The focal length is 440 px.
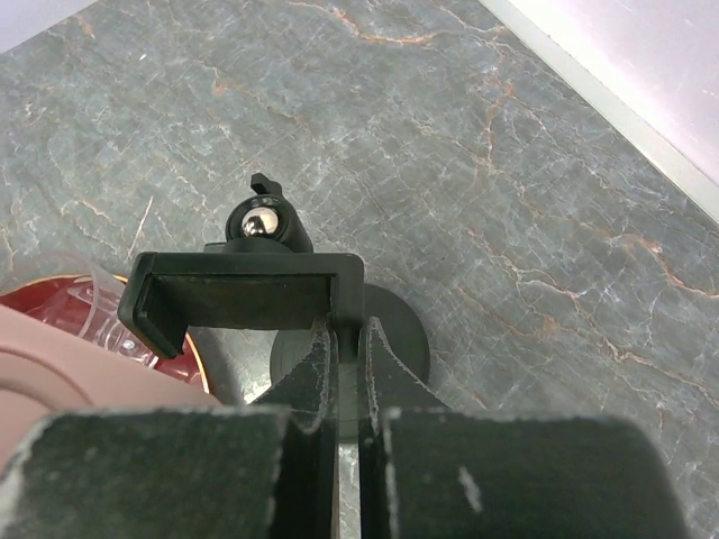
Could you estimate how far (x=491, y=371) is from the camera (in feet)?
0.97

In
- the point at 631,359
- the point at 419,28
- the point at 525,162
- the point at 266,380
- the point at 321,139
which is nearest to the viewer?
the point at 631,359

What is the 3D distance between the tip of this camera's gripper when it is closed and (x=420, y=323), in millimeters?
171

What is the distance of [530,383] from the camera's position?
0.943ft

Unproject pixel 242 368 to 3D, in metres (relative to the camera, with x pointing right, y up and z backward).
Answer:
(-0.087, -0.075, -0.333)

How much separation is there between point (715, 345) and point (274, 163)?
0.36 m

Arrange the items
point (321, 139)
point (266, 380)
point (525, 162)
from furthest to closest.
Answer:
1. point (321, 139)
2. point (525, 162)
3. point (266, 380)

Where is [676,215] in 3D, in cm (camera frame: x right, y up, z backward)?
(22.7, 3.9, -30.9)

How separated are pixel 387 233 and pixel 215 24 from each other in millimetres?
343

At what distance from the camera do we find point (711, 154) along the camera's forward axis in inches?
12.49

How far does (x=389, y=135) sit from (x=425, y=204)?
78 mm

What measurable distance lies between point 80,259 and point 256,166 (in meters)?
0.18

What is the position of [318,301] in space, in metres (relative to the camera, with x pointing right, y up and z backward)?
(-0.013, -0.010, -0.144)

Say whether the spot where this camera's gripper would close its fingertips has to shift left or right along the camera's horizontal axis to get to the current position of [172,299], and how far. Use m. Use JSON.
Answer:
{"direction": "left", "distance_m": 0.061}

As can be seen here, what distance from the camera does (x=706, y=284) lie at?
0.945ft

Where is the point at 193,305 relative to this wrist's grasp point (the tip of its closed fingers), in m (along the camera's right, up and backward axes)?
(-0.055, 0.008, -0.002)

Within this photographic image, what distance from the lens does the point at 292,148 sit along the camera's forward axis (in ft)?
1.32

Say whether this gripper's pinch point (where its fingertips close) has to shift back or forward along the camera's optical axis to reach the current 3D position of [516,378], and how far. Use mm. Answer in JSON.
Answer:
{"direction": "forward", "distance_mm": 142}

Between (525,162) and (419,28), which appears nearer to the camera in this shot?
(525,162)

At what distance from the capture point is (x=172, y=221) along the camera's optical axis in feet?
1.31

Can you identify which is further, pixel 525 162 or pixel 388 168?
pixel 388 168

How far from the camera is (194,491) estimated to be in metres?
0.03

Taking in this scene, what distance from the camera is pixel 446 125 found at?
378mm

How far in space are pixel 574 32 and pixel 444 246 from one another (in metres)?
0.23

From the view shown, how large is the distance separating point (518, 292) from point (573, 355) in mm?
55

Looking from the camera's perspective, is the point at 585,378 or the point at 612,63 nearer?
the point at 585,378

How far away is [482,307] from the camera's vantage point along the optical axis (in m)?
0.31
